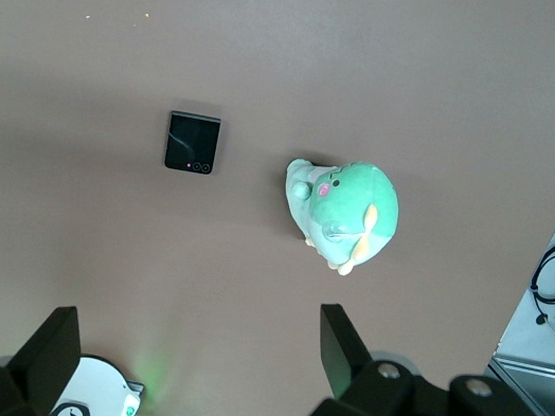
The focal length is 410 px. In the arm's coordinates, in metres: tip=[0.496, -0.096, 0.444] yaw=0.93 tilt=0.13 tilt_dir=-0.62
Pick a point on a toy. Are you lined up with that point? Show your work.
Toy: pixel (343, 206)
Going straight down, the gripper lands at: (215, 131)
Offset right in the picture ≈ 0.143 m
Offset up in the picture ≈ -0.062 m
Picture right, in the arm's axes = (cos(yaw), sin(yaw)) = (cos(0.93), sin(0.93)) = (0.598, 0.802)
Picture up, in the arm's axes = (-sin(yaw), cos(yaw)) = (-0.802, 0.598)
Move = offset right × picture right + offset up × picture up = 0.143 × (0.598, 0.802) + (-0.062) × (-0.802, 0.598) = (0.135, 0.078) m
New position = tip + move = (0.496, -0.096) + (0.135, 0.078) = (0.631, -0.018) m
Length of the move = √(0.135² + 0.078²) = 0.156 m
Lined up (within 0.02 m)? 0.156 ≥ 0.02, so no
